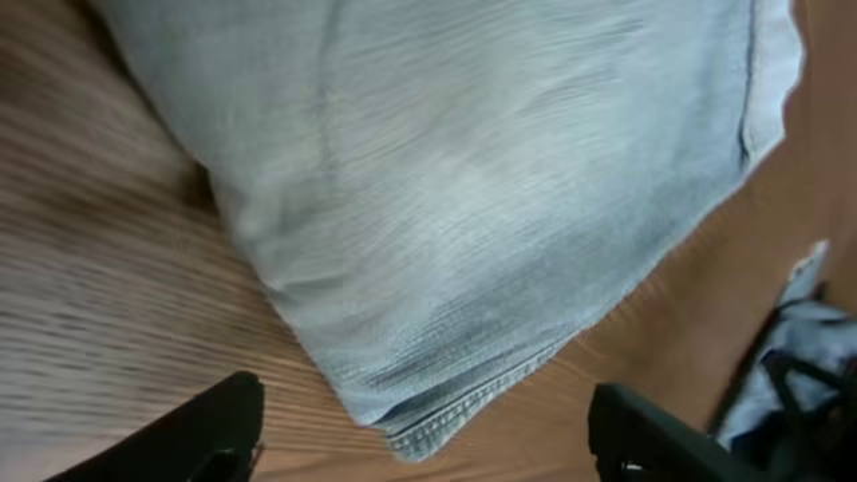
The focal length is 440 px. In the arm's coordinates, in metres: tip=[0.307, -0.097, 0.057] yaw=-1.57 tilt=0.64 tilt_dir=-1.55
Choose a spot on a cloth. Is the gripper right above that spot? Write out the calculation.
Cloth: at (469, 153)
Spot straight below the gripper: (311, 276)
Offset right in the picture: about 0.066 m
Offset up in the picture: about 0.032 m
Picture right, in the arm's axes = (cos(yaw), sin(yaw)) = (cos(-1.57), sin(-1.57)) = (0.001, -1.000)
Picture up, in the arm's axes = (-sin(yaw), cos(yaw)) = (1.000, 0.001)
Move = offset right * picture right + offset up * picture up = 0.066 * (0.001, -1.000) + 0.032 * (1.000, 0.001) = (0.032, -0.066) m
Target = tip + move = (0.307, -0.097) + (0.032, -0.066) = (0.339, -0.163) m
Length of the move = sqrt(0.032^2 + (-0.066)^2) = 0.073 m
Lined up (within 0.02 m)? 0.073 >= 0.02, so no
